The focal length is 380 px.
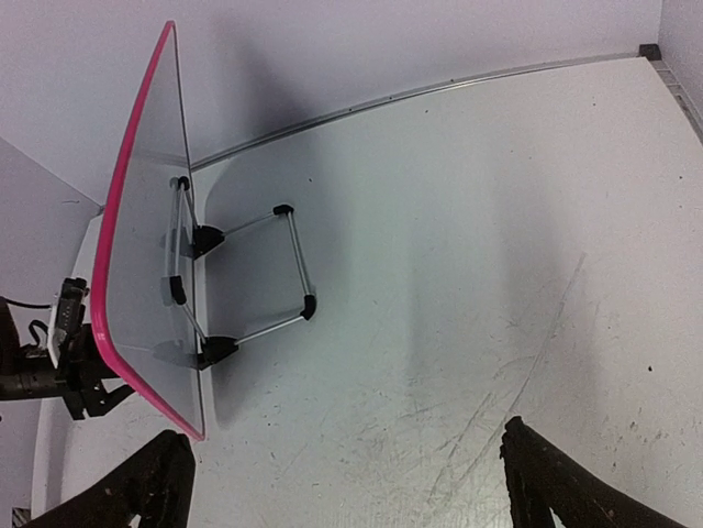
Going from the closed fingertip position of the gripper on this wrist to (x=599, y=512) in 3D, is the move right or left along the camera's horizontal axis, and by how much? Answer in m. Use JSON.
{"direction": "right", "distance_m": 0.046}

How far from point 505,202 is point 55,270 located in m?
0.897

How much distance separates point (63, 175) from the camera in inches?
27.84

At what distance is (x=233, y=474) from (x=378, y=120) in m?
0.455

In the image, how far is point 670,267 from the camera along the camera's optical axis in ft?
0.796

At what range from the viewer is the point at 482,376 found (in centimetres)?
28.8

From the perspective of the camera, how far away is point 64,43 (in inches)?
15.60

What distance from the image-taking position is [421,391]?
305mm

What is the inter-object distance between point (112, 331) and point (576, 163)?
0.401 m

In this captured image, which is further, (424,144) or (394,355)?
(424,144)

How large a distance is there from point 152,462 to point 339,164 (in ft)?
1.395

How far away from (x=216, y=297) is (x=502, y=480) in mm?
376

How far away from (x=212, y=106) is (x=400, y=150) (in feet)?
1.025

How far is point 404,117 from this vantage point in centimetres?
44.9

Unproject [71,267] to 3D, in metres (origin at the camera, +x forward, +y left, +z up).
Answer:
(0.738, 0.642, -0.007)

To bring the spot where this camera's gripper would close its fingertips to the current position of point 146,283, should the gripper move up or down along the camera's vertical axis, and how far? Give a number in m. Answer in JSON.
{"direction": "up", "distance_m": 0.040}

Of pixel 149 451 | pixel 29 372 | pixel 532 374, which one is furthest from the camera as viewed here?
pixel 29 372

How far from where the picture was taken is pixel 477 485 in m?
0.251

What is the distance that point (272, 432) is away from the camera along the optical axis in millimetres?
348

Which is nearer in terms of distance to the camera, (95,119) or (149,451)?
(149,451)

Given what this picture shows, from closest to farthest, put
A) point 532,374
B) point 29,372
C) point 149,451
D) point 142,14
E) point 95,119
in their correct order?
point 149,451, point 532,374, point 29,372, point 142,14, point 95,119

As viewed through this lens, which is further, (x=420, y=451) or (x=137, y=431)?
(x=137, y=431)

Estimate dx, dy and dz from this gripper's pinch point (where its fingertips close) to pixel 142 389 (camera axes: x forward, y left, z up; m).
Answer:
(0.073, 0.104, -0.012)

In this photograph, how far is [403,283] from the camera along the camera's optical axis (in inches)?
14.00

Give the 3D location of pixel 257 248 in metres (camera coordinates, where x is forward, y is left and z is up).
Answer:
(0.462, 0.107, 0.021)

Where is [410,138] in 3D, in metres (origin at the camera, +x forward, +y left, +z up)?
(0.429, -0.080, 0.151)

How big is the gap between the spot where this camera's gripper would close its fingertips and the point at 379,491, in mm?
236
